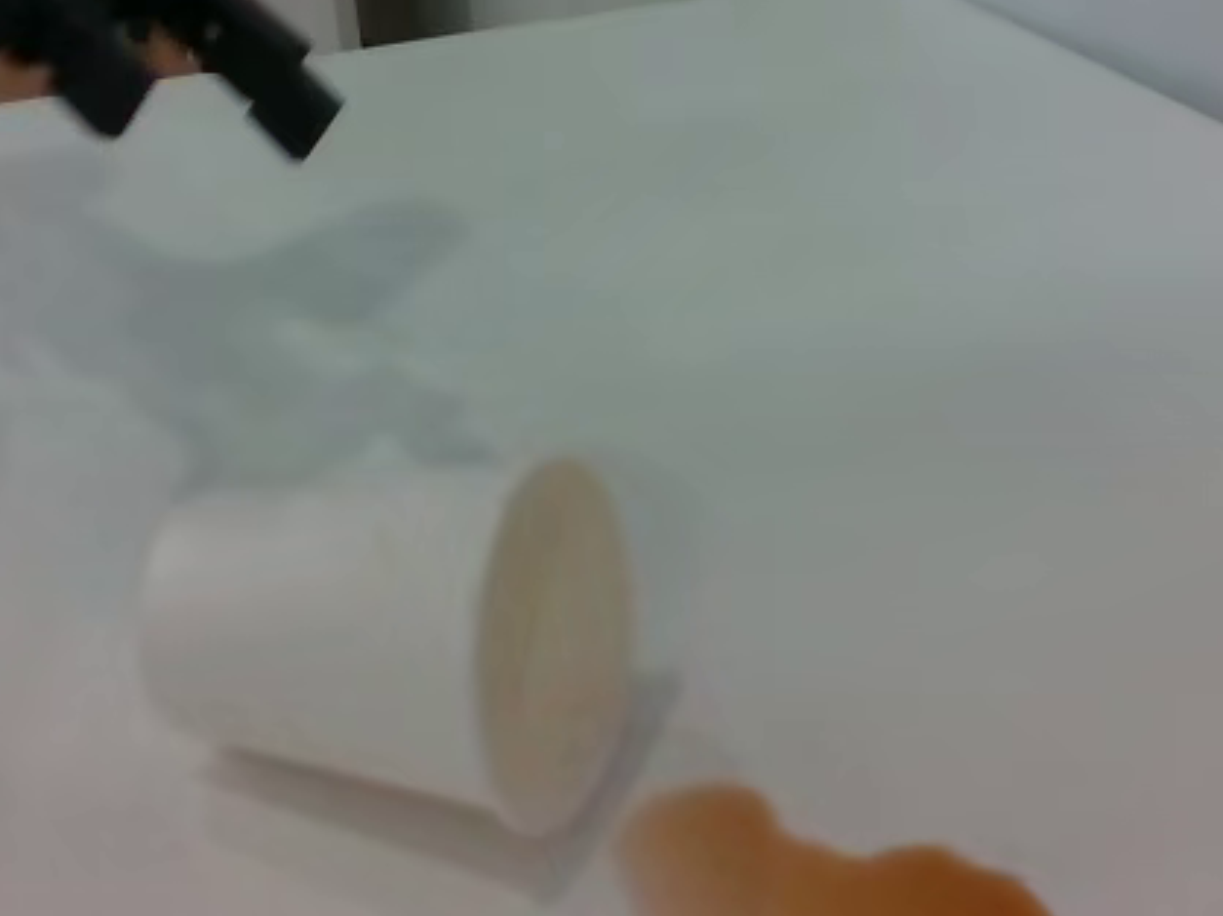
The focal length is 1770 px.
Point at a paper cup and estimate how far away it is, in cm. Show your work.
Position in the image: (422, 630)
Edge pixels: (386, 478), (386, 782)
Size in the image = 782 - 478 = 304 px
True size ≈ 5.6 cm
Distance from the camera = focal length * true size / size in the image = 1770 * 5.6 / 304 = 32.6 cm
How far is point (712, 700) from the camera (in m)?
0.379
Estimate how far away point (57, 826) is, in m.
0.352
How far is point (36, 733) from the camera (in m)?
0.377
